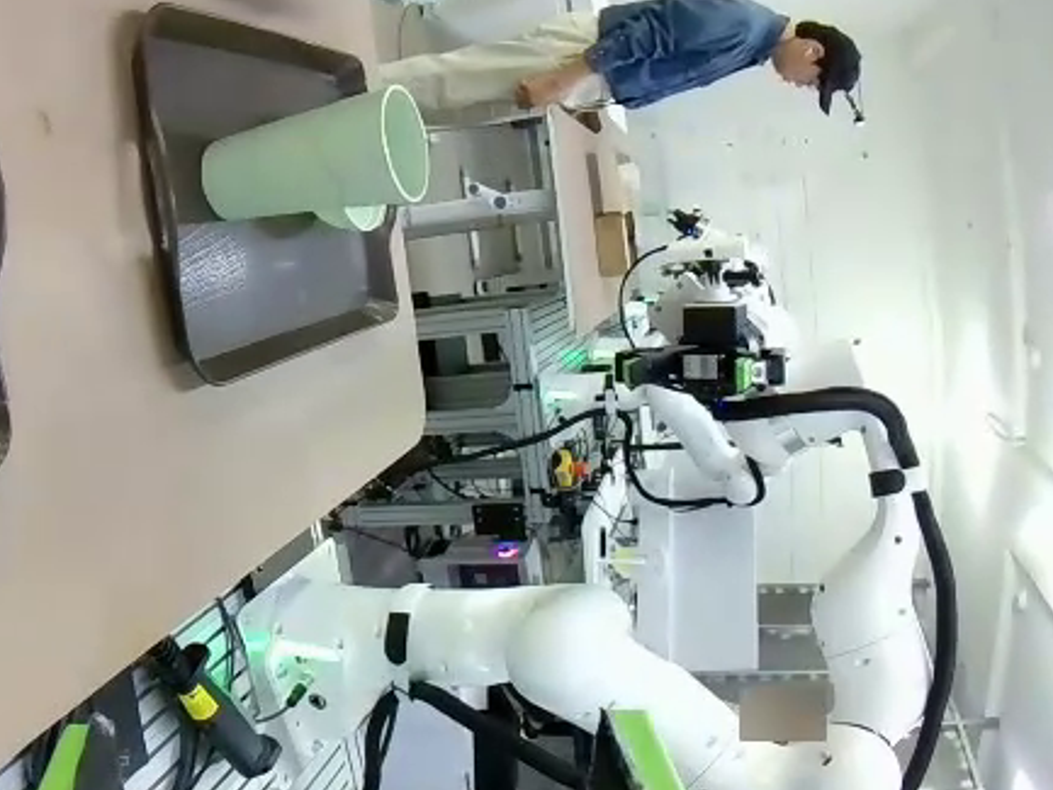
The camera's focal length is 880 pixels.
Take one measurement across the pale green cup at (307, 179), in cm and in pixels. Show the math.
Physical size: about 17.0 cm
Edges: (215, 209), (426, 141)
Size in the image = sqrt((426 - 215)^2 + (209 - 141)^2) = 222 px
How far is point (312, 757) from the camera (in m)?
1.040
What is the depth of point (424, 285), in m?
3.596
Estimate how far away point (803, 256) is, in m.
4.582
